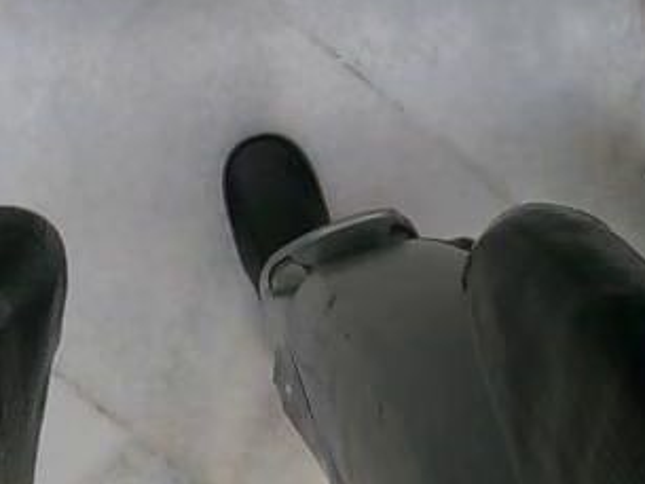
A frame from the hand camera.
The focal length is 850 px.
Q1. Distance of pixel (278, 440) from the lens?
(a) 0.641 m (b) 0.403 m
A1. (a)

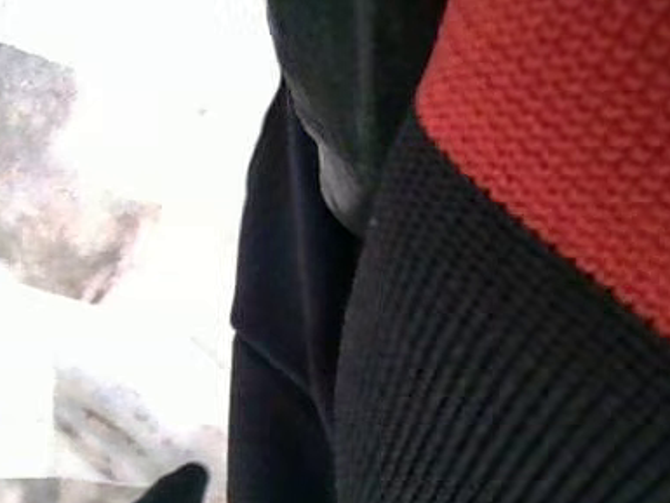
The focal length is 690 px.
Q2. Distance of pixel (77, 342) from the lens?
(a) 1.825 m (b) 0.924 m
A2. (b)

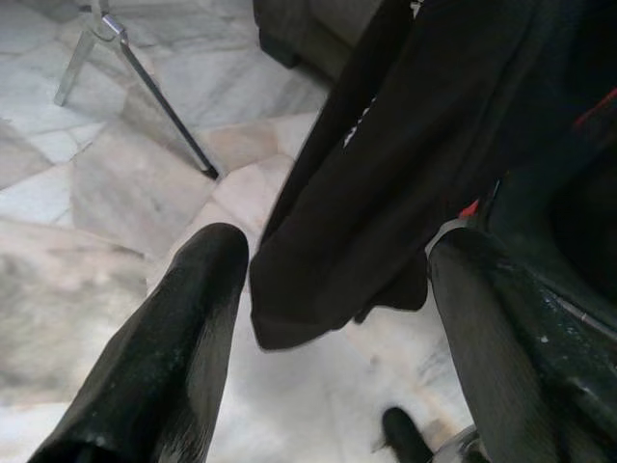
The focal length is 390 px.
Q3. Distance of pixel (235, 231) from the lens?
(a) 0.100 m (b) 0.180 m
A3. (a)

